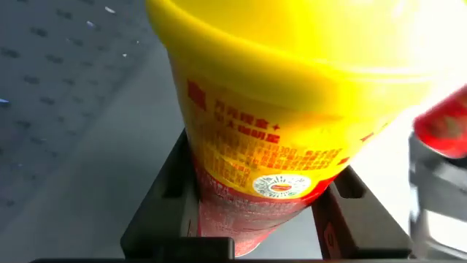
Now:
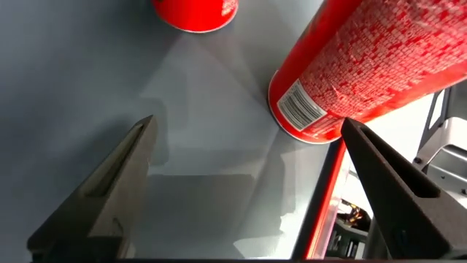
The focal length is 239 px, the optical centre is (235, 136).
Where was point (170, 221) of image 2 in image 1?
out of view
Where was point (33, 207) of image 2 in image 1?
out of view
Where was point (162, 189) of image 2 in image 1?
out of view
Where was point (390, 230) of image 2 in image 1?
on the gripper
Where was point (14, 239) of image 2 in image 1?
out of view
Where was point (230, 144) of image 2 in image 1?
out of view
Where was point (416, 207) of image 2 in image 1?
on the gripper
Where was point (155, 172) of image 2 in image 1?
out of view
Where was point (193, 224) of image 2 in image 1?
out of view
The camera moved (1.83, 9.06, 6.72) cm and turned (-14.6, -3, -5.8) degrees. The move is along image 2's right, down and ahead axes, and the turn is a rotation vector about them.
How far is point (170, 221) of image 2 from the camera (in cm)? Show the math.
Same point in image 1: out of view, so can't triangulate
Depth by eye ≈ 14.1 cm
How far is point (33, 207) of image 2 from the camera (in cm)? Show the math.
Same point in image 1: out of view, so can't triangulate
Depth by eye ≈ 13.3 cm
